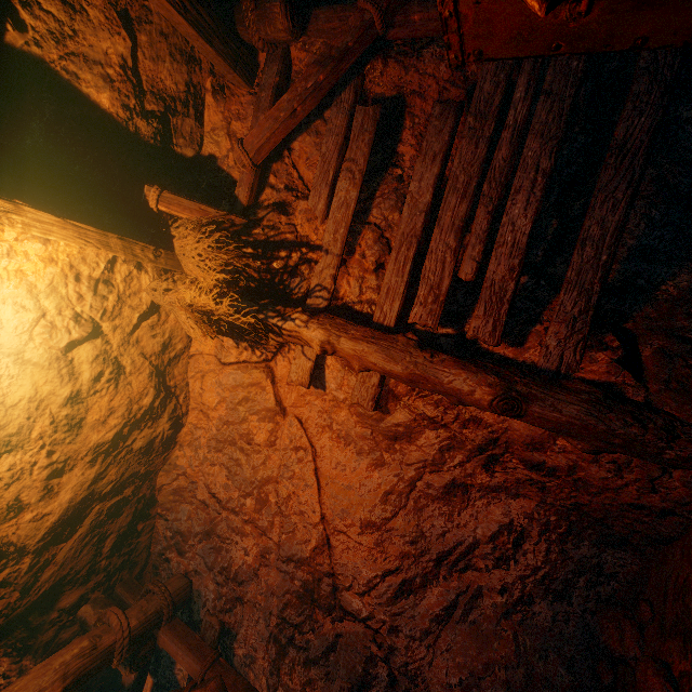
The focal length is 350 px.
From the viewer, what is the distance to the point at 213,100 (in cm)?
332

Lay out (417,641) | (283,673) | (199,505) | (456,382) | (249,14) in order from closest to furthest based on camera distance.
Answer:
(456,382) < (249,14) < (417,641) < (283,673) < (199,505)

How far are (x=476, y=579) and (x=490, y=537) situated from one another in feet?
1.40

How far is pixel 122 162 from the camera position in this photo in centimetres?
294

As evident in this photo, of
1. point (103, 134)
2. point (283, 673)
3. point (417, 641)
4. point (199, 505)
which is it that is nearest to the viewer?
point (103, 134)

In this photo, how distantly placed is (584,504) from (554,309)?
1.46 m

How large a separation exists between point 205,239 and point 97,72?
136 cm

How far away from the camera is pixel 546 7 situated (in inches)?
35.6

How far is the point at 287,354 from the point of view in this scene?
3.74 meters

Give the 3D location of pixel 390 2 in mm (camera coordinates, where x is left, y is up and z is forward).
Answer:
(-343, 2624, 2645)

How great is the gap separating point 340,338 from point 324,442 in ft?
4.44

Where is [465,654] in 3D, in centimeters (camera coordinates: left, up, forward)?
(-103, -267, 299)

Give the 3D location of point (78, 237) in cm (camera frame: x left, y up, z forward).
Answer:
(188, 76, 244)

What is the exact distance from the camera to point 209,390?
4.09 metres

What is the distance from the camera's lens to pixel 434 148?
2867 millimetres

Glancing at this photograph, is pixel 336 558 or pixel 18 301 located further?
pixel 336 558

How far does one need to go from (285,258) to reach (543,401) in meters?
2.49

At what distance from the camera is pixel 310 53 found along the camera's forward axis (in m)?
3.25

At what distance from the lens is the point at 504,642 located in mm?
2883

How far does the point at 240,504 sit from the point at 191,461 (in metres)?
0.83

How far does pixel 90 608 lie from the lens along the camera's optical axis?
3785 millimetres

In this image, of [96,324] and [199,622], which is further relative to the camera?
[199,622]

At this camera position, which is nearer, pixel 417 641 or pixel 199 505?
pixel 417 641
